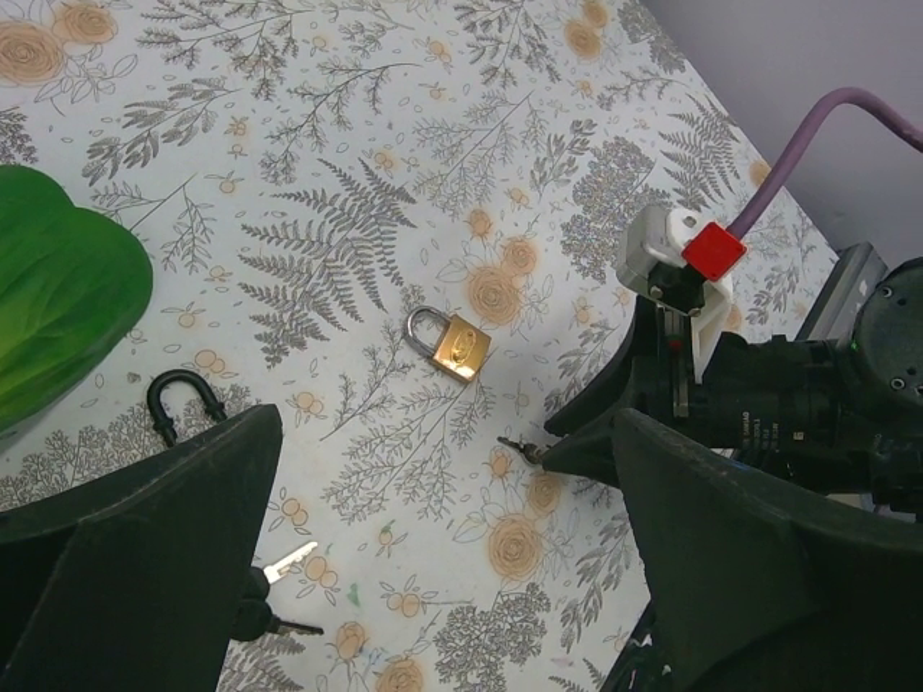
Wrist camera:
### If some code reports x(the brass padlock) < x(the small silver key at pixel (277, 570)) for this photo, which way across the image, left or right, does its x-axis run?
left

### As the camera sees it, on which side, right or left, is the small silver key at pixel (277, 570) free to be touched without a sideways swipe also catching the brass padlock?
left

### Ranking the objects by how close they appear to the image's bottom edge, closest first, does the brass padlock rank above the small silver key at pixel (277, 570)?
no

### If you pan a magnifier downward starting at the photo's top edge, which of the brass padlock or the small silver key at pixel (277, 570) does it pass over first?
the brass padlock

